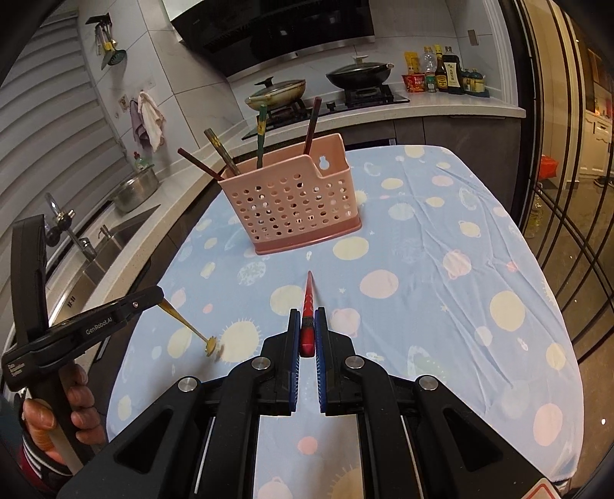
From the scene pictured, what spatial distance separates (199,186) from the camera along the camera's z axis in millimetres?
718

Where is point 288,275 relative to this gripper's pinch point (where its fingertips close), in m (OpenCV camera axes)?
(-0.032, -0.011, 0.220)

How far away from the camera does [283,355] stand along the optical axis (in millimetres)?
84

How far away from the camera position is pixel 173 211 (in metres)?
0.601

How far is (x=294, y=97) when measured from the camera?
95.2 cm

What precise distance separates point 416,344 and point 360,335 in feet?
0.211

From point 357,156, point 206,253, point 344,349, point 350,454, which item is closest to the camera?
point 344,349

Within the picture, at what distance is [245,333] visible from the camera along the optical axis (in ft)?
0.969

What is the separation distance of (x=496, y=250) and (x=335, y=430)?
0.311 m

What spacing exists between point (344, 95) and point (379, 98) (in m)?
0.372

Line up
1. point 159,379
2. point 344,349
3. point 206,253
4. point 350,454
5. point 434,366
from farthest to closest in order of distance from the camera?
point 206,253 > point 159,379 > point 434,366 > point 350,454 > point 344,349

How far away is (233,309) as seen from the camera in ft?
1.084

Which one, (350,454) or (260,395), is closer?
(260,395)

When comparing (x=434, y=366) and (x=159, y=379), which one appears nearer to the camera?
(x=434, y=366)

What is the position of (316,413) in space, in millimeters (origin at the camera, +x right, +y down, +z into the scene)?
(8, 154, 199)

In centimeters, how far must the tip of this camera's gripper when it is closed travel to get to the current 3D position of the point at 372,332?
14.4

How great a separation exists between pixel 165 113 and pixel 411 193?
1061mm

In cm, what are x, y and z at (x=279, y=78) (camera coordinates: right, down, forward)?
(-17.7, -107.0, 112.0)

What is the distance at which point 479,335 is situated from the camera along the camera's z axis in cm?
19.9

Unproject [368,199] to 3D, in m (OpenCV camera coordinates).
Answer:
(0.113, -0.111, 0.431)

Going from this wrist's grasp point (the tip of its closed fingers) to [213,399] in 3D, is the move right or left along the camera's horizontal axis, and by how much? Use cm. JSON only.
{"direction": "left", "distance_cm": 3.2}

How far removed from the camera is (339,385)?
6.9cm

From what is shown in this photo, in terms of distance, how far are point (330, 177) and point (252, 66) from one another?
1.277 meters

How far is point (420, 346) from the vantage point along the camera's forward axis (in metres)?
0.217

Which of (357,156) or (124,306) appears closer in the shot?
(124,306)

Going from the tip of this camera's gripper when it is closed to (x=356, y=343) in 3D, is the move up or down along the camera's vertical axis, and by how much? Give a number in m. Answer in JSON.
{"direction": "down", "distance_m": 0.056}

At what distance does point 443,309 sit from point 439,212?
188 mm
